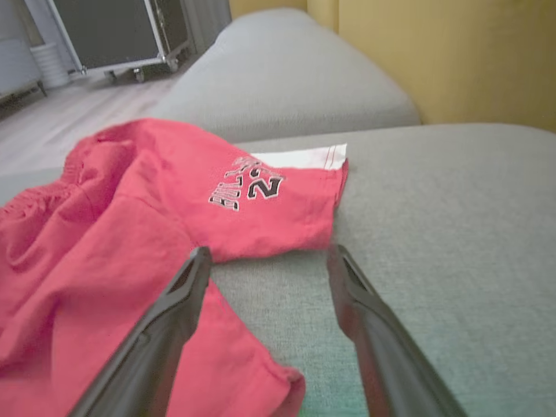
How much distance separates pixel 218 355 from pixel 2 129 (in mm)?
2560

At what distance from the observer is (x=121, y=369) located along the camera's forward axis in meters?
0.058

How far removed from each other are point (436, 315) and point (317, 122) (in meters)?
0.419

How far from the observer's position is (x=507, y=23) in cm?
40.3

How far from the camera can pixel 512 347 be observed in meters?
0.133

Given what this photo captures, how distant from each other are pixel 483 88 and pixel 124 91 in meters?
2.390

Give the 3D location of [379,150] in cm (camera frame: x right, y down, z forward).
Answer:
(10.4, -5.9, 30.5)

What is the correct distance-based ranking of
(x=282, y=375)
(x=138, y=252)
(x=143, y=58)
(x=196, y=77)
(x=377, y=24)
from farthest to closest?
(x=143, y=58), (x=377, y=24), (x=196, y=77), (x=138, y=252), (x=282, y=375)

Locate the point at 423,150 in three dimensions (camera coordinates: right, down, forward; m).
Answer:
(0.146, -0.057, 0.299)

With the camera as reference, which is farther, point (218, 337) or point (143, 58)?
point (143, 58)

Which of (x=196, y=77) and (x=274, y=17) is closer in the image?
(x=196, y=77)

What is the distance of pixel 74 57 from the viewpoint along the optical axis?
7.262 feet

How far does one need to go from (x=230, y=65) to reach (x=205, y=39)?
9.422ft

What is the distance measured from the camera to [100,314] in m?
0.139

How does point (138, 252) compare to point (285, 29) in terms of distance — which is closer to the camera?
point (138, 252)

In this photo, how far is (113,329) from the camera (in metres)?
0.138

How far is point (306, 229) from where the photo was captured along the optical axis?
0.563 ft

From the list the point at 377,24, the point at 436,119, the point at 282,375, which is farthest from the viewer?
the point at 377,24

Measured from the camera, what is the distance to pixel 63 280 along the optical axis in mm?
136

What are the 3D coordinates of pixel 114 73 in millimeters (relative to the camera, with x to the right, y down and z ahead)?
(-1538, -1270, 2698)

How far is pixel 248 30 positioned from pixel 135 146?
4.125 feet

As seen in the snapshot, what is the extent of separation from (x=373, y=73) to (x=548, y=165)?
0.441m

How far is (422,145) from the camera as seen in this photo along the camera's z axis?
1.015ft
